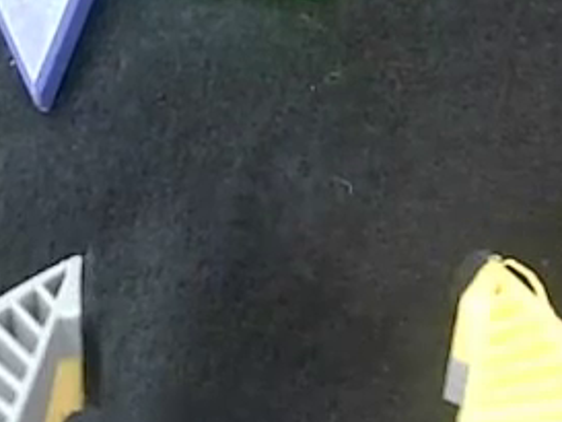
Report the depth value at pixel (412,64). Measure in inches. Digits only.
6.5

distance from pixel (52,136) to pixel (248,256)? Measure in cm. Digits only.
4.0

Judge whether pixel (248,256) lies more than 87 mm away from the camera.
Yes

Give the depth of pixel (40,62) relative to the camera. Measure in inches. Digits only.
6.1

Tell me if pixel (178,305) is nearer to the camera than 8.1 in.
Yes

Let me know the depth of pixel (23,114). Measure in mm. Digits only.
159

